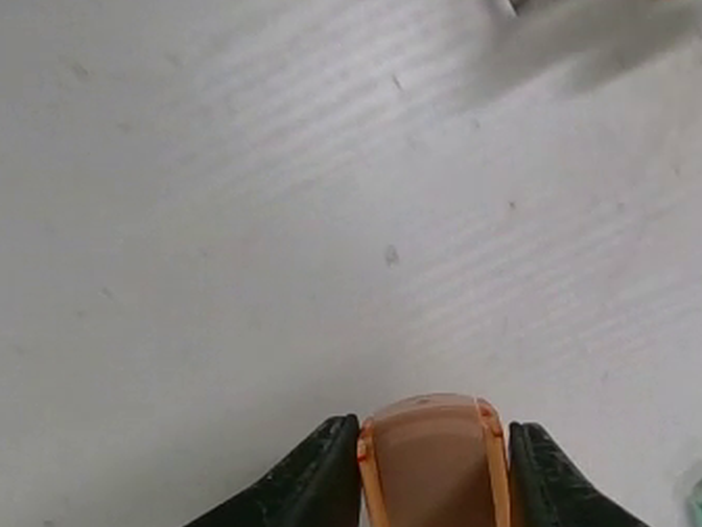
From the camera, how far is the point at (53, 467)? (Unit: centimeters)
Its depth is about 20.5 centimeters.

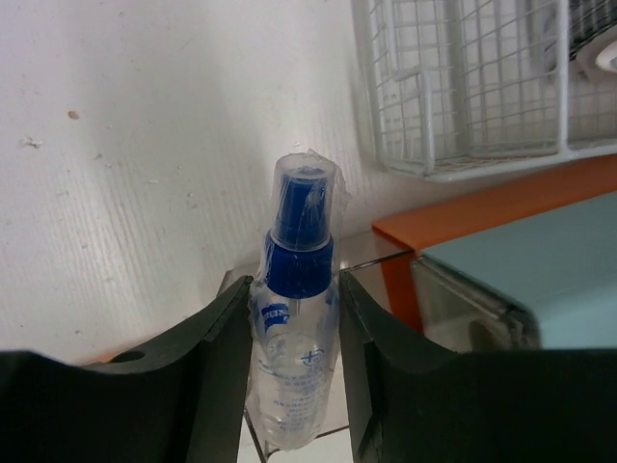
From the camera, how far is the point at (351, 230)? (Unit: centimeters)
Its depth is about 23.4 centimeters.

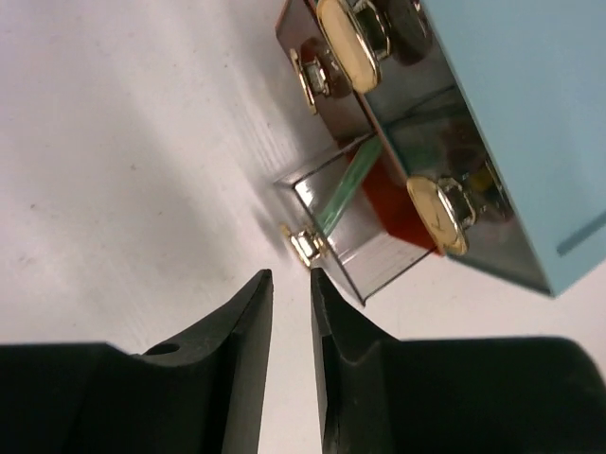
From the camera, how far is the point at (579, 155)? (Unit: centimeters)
Its depth is about 13.8 centimeters.

